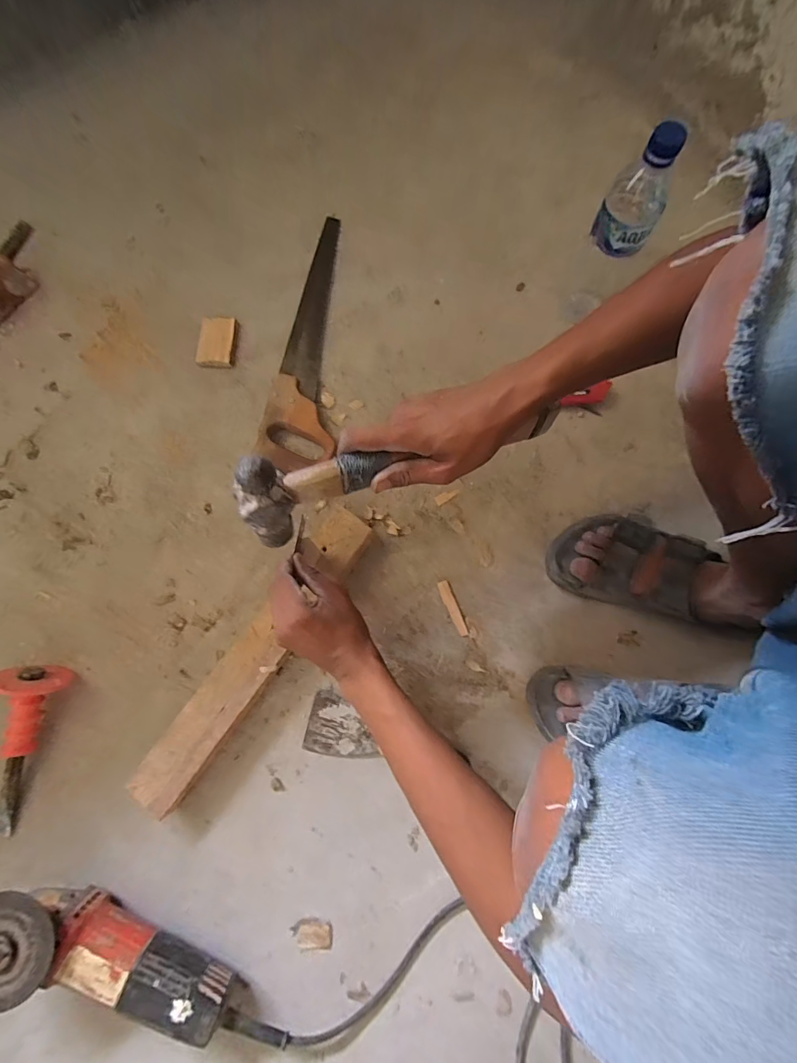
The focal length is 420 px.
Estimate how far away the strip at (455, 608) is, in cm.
53.7
